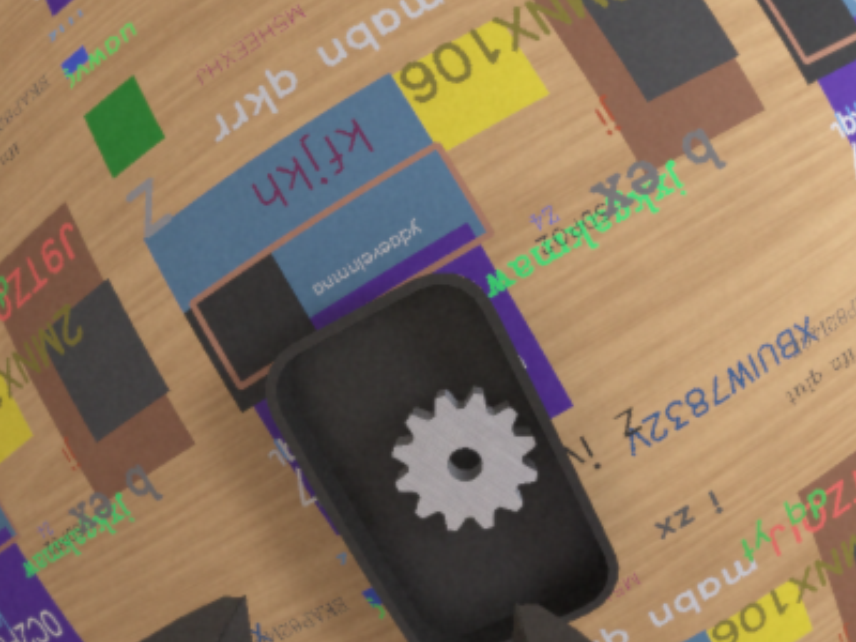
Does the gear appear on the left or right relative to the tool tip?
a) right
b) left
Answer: a
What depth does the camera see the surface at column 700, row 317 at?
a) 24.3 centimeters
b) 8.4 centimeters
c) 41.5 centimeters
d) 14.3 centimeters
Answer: a
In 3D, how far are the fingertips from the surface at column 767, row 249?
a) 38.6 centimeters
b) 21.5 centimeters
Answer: b
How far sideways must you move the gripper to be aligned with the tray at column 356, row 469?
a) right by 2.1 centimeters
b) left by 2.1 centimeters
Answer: b
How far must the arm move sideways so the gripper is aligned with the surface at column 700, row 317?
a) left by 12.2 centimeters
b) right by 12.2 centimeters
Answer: b
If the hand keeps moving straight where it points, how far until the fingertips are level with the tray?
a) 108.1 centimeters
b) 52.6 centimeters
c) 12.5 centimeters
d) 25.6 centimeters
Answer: c
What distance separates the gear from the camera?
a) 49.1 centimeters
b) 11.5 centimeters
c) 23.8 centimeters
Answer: c
